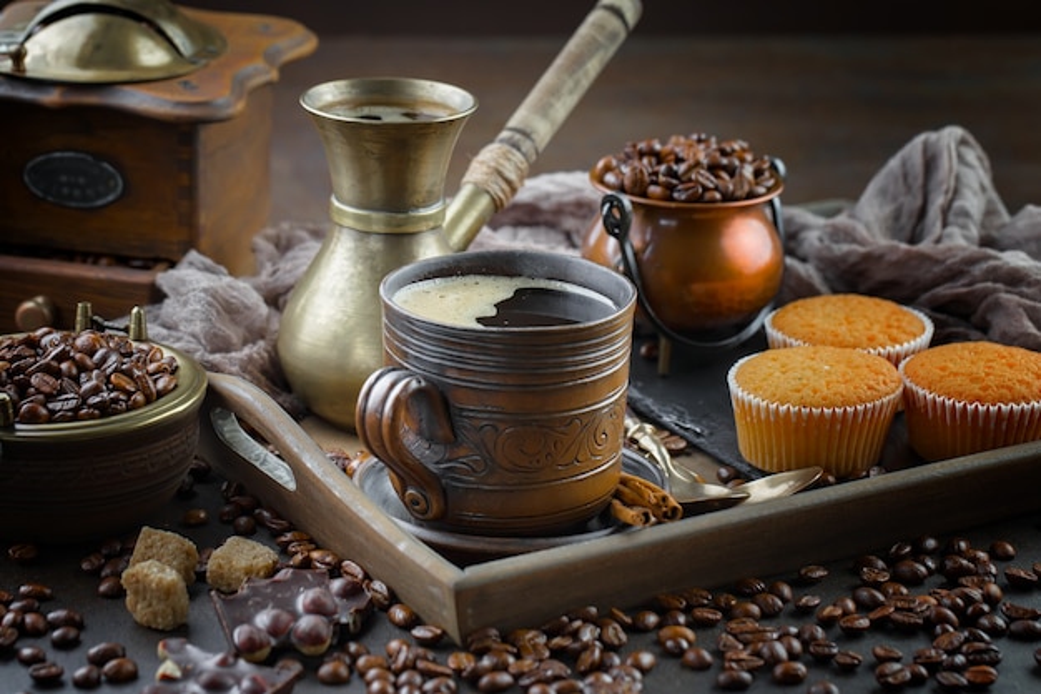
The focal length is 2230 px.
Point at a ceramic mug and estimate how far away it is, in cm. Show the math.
Location: (503, 388)
Edge pixels: (476, 531), (526, 252)
Size in pixels = √((526 - 476)² + (531 - 252)²) = 283 px
Physical size ≈ 9.5 cm
Distance from the camera = focal length · physical size / size in pixels = 2230 · 9.5 / 283 = 74.9 cm
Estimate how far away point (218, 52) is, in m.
1.035
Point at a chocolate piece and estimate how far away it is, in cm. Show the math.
Location: (291, 613)
Edge pixels: (220, 621), (371, 603)
Size in pixels = √((371 - 220)² + (621 - 603)²) = 152 px
Physical size ≈ 5.0 cm
Distance from the camera = focal length · physical size / size in pixels = 2230 · 5.0 / 152 = 73.4 cm
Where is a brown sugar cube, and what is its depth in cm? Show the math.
Location: (240, 563)
Edge pixels: (207, 575), (275, 551)
Size in pixels = √((275 - 207)² + (575 - 551)²) = 72 px
Physical size ≈ 2.5 cm
Distance from the camera = focal length · physical size / size in pixels = 2230 · 2.5 / 72 = 77.4 cm
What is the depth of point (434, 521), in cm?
76.1
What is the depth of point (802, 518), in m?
0.773
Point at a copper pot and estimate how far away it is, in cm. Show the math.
Location: (694, 262)
Edge pixels: (589, 228), (779, 288)
Size in pixels = √((779 - 589)² + (288 - 228)²) = 199 px
Physical size ≈ 8.3 cm
Distance from the camera = focal length · physical size / size in pixels = 2230 · 8.3 / 199 = 93.0 cm
